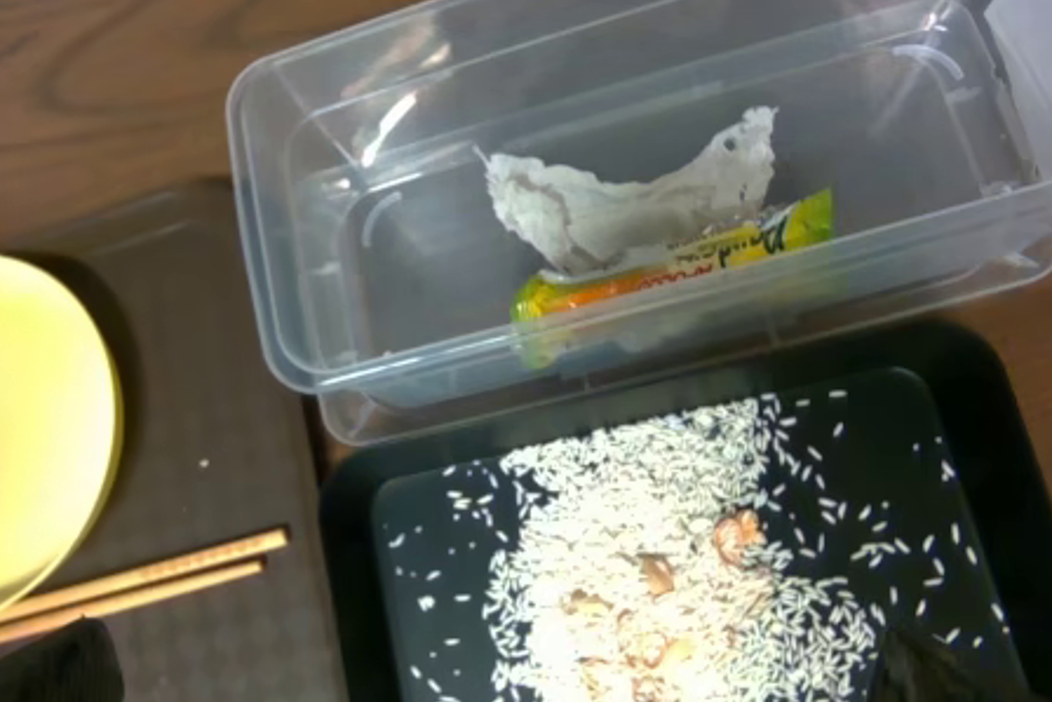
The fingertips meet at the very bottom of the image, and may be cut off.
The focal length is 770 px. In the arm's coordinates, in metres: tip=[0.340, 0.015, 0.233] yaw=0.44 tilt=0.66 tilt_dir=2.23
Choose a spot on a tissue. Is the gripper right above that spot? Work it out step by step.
Tissue: at (621, 193)
Where the gripper would land: (580, 611)
Offset right in the image ≈ 0.024 m
Offset up in the image ≈ 0.179 m
Image right, in the arm's axes = (cos(yaw), sin(yaw)) = (cos(0.44), sin(0.44)) = (0.905, 0.426)
Image up, in the arm's axes = (-sin(yaw), cos(yaw)) = (-0.426, 0.905)
Move = offset right × image right + offset up × image up = 0.024 × (0.905, 0.426) + 0.179 × (-0.426, 0.905) = (-0.055, 0.172) m
Goal = tip + move = (0.340, 0.015) + (-0.055, 0.172) = (0.285, 0.187) m
Length of the move = √((-0.055)² + 0.172²) = 0.181 m
Lined up (within 0.02 m)? 0.181 ≥ 0.02, so no
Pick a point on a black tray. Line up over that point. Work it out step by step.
Black tray: at (961, 463)
Where the gripper would land: (580, 611)
Offset right in the image ≈ 0.156 m
Offset up in the image ≈ 0.059 m
Image right, in the arm's axes = (cos(yaw), sin(yaw)) = (cos(0.44), sin(0.44)) = (0.905, 0.426)
Image up, in the arm's axes = (-sin(yaw), cos(yaw)) = (-0.426, 0.905)
Move = offset right × image right + offset up × image up = 0.156 × (0.905, 0.426) + 0.059 × (-0.426, 0.905) = (0.116, 0.120) m
Goal = tip + move = (0.340, 0.015) + (0.116, 0.120) = (0.456, 0.135) m
Length of the move = √(0.116² + 0.120²) = 0.167 m
Lined up before the move (within 0.02 m)? 0.167 ≥ 0.02, so no
